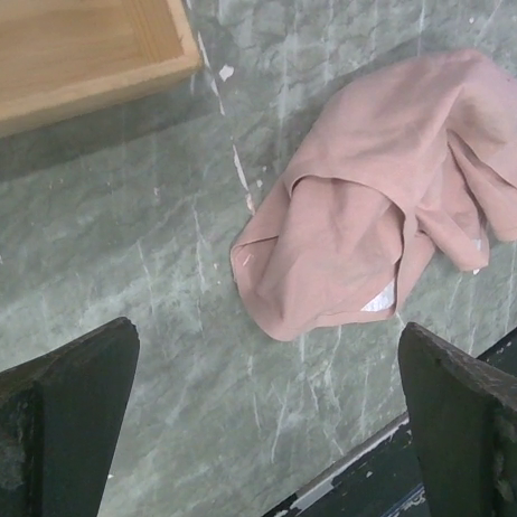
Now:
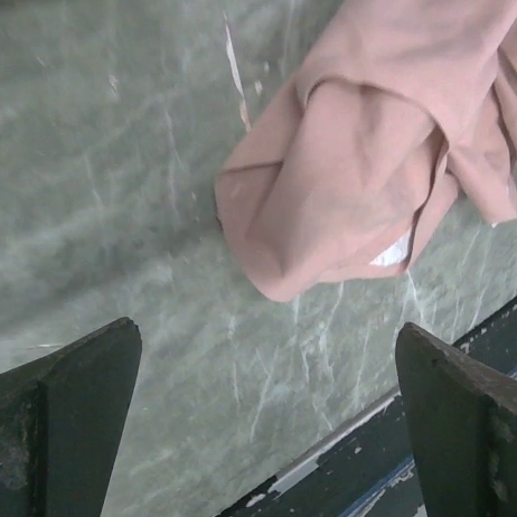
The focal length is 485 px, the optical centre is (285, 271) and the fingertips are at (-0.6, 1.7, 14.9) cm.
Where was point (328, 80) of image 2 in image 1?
[305, 177]
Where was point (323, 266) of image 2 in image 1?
[316, 312]
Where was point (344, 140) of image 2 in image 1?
[321, 218]
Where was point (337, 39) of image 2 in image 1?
[311, 148]
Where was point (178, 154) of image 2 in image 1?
[202, 237]
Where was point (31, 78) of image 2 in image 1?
[103, 195]
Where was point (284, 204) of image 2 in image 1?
[280, 267]
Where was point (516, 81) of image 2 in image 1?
[472, 155]
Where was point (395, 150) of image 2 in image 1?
[360, 222]
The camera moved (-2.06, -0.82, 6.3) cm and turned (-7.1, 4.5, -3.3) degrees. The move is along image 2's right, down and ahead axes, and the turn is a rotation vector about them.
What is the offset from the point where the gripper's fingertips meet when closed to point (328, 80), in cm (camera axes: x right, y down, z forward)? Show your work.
Match in image 1: (305, 177)
Lens distortion: small
With the camera's turn undone = (305, 177) rotated by (7.1, -4.5, 3.3) degrees = (274, 113)
Shift in x = 274 - 328 = -54 px
Pixels from centre = 274 - 285 = -11 px
Depth = (focal length * move right - pixels from centre * move ahead) / shift = (485 * (-2.06) - (-11) * 6.3) / (-54) = (-999.1 - (-69.3)) / (-54) = -929.8 / (-54) = 17.2 cm
Right of the camera = (x - centre x) * depth / focal length = (328 - 285) * 17.2 / 485 = 1.5 cm
Down from the camera = (y - centre y) * depth / focal length = (80 - 271) * 17.2 / 485 = -6.8 cm
From the fingertips = (right, down, depth) - fingertips = (1.5, -6.8, 17.2) - (-0.6, 1.7, 14.9) = (2.1, -8.5, 2.3) cm
Between the fingers? no
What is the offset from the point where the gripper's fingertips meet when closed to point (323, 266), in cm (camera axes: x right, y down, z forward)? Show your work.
Match in image 1: (316, 312)
Lens distortion: small
With the camera's turn undone = (316, 312) rotated by (7.1, -4.5, 3.3) degrees = (277, 252)
Shift in x = 277 - 323 = -46 px
Pixels from centre = 277 - 285 = -8 px
Depth = (focal length * move right - pixels from centre * move ahead) / shift = (485 * (-2.06) - (-8) * 6.3) / (-46) = (-999.1 - (-50.4)) / (-46) = -948.7 / (-46) = 20.6 cm
Right of the camera = (x - centre x) * depth / focal length = (323 - 285) * 20.6 / 485 = 1.6 cm
Down from the camera = (y - centre y) * depth / focal length = (266 - 271) * 20.6 / 485 = -0.2 cm
From the fingertips = (right, down, depth) - fingertips = (1.6, -0.2, 20.6) - (-0.6, 1.7, 14.9) = (2.2, -1.9, 5.7) cm
Between the fingers? no
